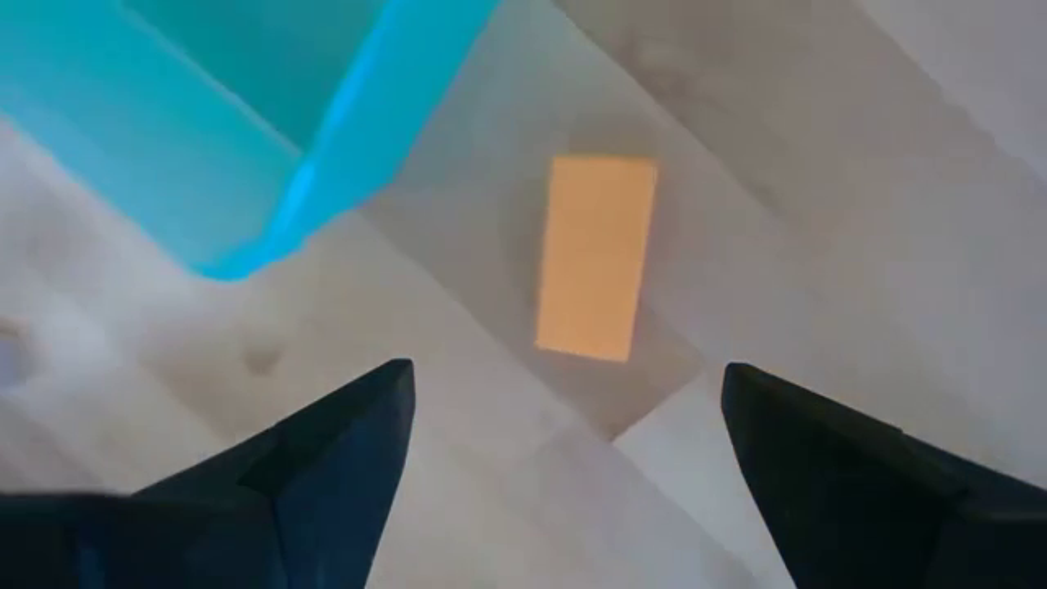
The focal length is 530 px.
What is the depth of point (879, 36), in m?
0.132
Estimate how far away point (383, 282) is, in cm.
19.4
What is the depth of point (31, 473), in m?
0.292
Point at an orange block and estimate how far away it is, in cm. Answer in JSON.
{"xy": [597, 256], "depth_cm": 16.1}
